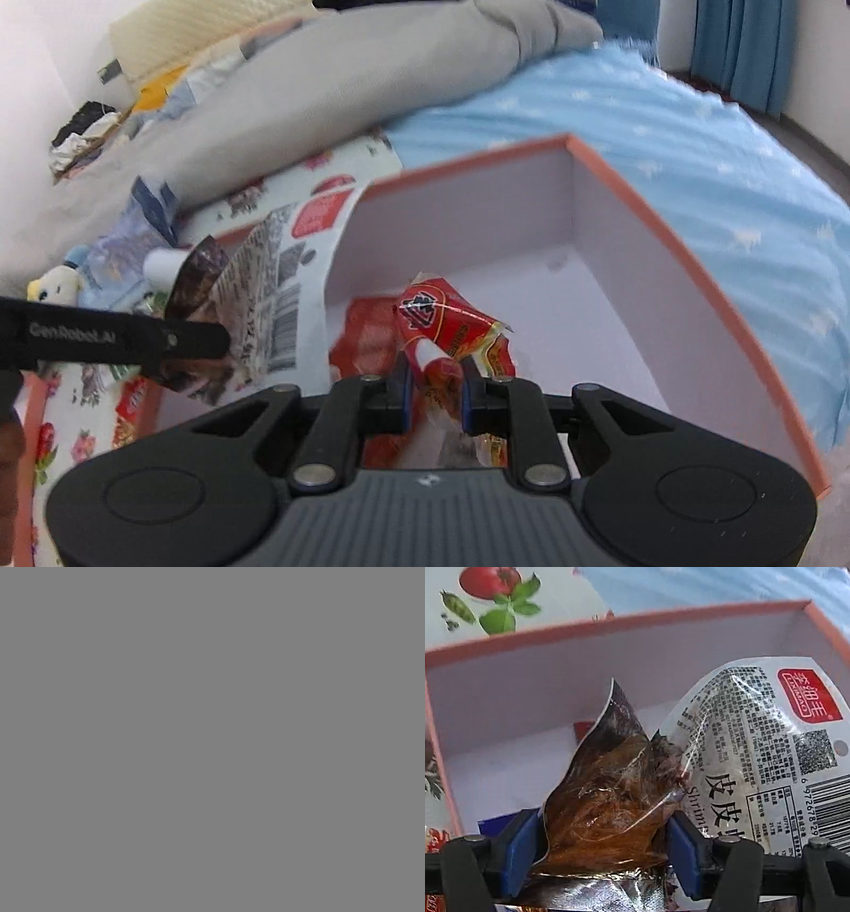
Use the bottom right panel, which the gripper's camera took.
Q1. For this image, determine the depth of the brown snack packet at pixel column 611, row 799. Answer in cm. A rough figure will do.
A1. 14 centimetres

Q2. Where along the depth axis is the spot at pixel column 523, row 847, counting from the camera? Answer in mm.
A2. 112 millimetres

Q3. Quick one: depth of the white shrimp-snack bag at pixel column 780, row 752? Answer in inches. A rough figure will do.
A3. 6 inches

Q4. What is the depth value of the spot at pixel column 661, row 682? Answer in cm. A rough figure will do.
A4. 34 centimetres

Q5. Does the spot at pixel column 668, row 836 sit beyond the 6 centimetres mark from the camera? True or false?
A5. true

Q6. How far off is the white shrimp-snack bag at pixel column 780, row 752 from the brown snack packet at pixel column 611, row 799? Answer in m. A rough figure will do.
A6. 0.07 metres

